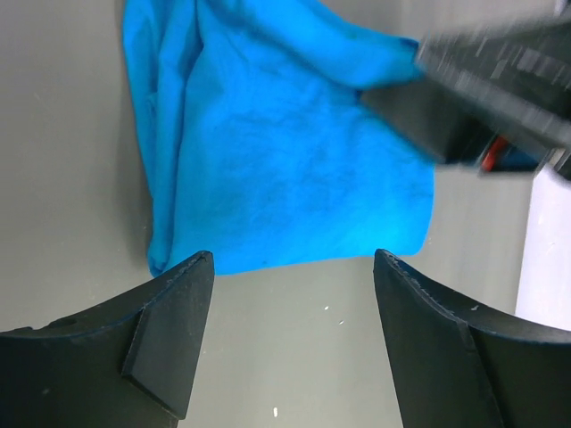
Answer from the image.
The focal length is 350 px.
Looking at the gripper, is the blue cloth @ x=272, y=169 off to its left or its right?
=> left
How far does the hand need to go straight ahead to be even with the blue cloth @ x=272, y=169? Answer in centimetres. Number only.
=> 7.4
